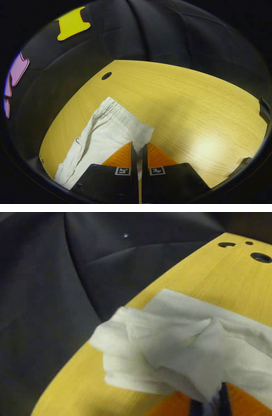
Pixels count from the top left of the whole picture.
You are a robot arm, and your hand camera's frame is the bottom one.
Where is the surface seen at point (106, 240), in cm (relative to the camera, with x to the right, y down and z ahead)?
(-10.9, -23.5, 45.1)

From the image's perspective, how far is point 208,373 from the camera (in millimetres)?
118

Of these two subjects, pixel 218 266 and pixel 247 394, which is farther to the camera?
pixel 218 266

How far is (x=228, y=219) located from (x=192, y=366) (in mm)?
474

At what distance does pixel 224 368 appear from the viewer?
0.124 metres

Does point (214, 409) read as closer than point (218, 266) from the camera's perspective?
Yes

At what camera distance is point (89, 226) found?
0.421m

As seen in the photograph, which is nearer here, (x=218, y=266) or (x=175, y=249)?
(x=218, y=266)

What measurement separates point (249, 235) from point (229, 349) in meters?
0.441

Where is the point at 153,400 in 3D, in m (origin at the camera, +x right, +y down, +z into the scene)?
(0.008, 0.085, 0.130)

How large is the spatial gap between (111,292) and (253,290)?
42.9cm

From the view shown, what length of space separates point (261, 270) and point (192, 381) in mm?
285

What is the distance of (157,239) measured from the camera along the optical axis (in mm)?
461

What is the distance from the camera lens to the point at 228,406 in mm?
79

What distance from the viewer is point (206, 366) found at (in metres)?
0.123

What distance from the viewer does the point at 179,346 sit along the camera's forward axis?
14.9cm

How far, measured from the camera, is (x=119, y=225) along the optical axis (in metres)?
0.432

